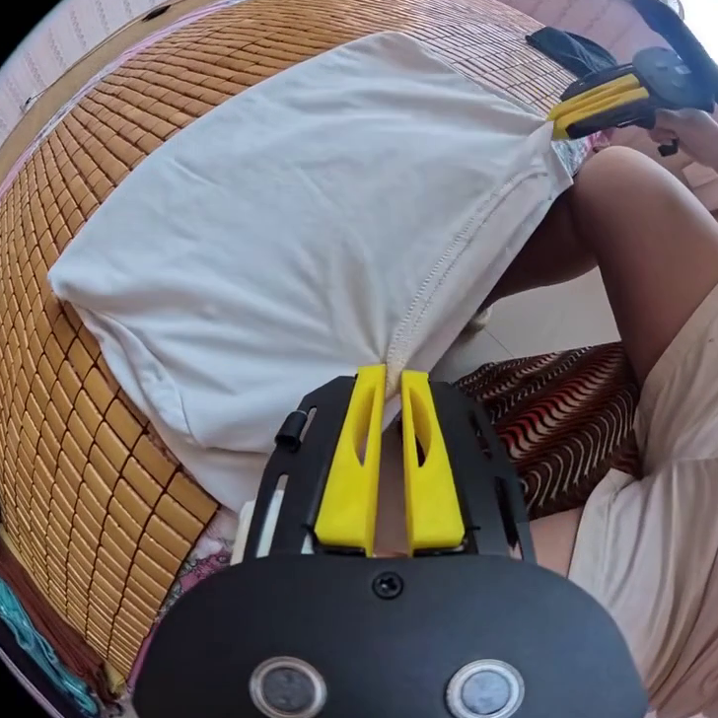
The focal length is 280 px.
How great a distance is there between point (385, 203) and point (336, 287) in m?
0.08

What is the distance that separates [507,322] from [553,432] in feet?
2.12

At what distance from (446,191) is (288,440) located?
0.767ft

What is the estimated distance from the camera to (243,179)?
20.8cm

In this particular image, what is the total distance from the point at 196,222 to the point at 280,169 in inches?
3.33

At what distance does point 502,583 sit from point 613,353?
42.2 cm

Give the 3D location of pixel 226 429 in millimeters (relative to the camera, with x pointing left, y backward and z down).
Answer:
(91, -176, 47)

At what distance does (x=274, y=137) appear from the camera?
8.41 inches

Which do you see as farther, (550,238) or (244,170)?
(550,238)

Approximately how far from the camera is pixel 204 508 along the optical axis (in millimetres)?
184

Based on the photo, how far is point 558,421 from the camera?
0.850 ft

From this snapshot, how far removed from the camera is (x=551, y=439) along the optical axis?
0.24m

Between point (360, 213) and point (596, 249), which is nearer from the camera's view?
point (360, 213)

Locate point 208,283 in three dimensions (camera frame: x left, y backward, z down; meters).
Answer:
(0.118, -0.197, -0.058)

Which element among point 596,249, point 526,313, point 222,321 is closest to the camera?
point 222,321

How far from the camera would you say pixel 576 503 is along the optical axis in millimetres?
192

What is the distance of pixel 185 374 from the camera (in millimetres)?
186

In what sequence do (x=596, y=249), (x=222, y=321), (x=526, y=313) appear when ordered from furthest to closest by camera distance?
(x=526, y=313), (x=596, y=249), (x=222, y=321)

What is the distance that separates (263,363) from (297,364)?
0.96 inches

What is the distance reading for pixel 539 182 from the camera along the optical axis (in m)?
0.23

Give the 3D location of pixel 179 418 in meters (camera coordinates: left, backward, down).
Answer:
(0.127, -0.173, 0.040)

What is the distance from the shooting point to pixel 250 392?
0.18m

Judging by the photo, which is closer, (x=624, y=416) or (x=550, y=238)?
(x=624, y=416)
